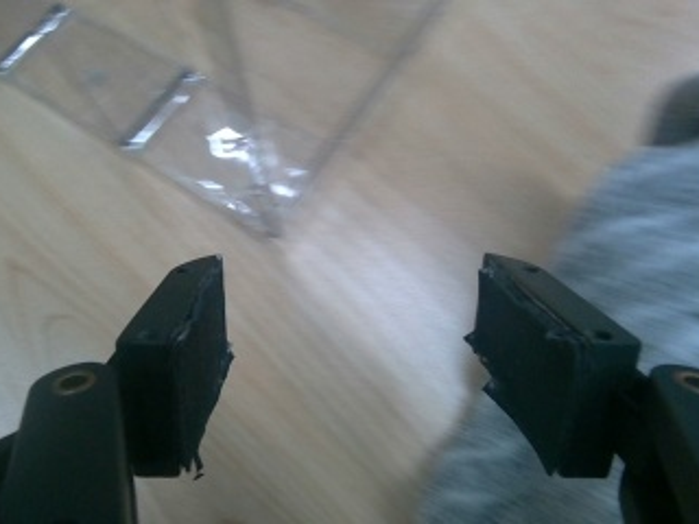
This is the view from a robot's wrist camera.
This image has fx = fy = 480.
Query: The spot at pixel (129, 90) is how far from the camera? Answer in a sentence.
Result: That's 20.5 centimeters.
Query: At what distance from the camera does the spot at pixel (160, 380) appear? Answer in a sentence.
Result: It's roughly 6.7 centimeters from the lens.
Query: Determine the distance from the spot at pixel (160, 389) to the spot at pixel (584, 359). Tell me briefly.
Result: Roughly 6.1 centimeters.
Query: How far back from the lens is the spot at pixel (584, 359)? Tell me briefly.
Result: 7.1 centimeters, roughly.
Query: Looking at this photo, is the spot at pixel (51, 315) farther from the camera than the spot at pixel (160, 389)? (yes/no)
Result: yes
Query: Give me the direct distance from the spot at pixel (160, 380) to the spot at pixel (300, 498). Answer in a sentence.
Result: They're about 10.9 centimeters apart.
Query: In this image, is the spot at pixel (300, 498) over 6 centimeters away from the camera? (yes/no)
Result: yes
